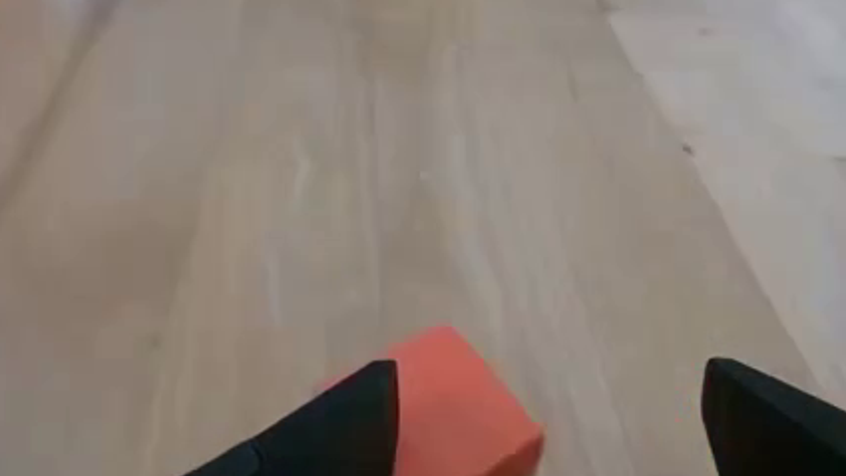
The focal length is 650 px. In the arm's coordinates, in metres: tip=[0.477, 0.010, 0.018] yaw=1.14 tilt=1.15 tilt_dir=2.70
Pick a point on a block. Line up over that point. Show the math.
Block: pixel (440, 433)
Spot straight below the gripper: (542, 413)
Offset right in the image ≈ -0.018 m
Offset up in the image ≈ -0.005 m
Image right, in the arm's axes = (cos(yaw), sin(yaw)) = (cos(1.14), sin(1.14)) = (0.418, 0.909)
Image up, in the arm's axes = (-sin(yaw), cos(yaw)) = (-0.909, 0.418)
Move = offset right × image right + offset up × image up = -0.018 × (0.418, 0.909) + (-0.005) × (-0.909, 0.418) = (-0.003, -0.018) m
Target = tip + move = (0.477, 0.010) + (-0.003, -0.018) = (0.474, -0.008) m
Length of the move = √((-0.003)² + (-0.018)²) = 0.018 m
Lined up already (within 0.02 m)? 0.018 < 0.02, so yes
